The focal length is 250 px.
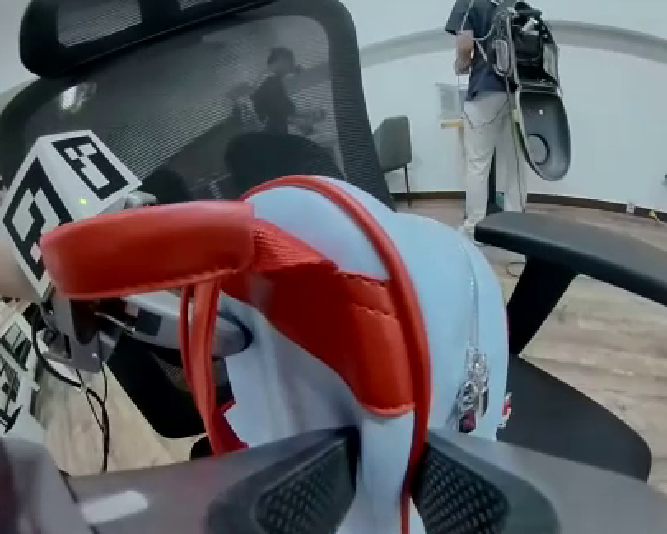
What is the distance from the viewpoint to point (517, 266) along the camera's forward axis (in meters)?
1.146

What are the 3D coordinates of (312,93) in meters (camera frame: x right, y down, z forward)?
(-0.037, -0.245, 0.329)

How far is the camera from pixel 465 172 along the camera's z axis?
2129 mm

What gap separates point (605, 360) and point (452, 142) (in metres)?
2.138

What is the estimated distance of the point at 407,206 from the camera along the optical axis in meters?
2.436

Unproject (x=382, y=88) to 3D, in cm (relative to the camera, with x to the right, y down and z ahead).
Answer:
(40.2, -173.3, 215.6)

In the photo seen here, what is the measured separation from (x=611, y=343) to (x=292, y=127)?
1.258 meters

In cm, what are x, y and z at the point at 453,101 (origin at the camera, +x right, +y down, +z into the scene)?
(82.8, -127.2, 157.9)

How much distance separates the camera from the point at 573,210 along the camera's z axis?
4.993ft

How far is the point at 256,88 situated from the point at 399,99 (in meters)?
2.375

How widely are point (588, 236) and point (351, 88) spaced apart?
1.234 feet

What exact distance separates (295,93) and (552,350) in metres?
1.103

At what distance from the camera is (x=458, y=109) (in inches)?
64.97

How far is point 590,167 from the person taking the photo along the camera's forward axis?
137.0 cm

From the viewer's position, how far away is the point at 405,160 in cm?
219.4

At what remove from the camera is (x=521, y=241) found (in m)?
0.227

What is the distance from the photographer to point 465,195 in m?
2.219
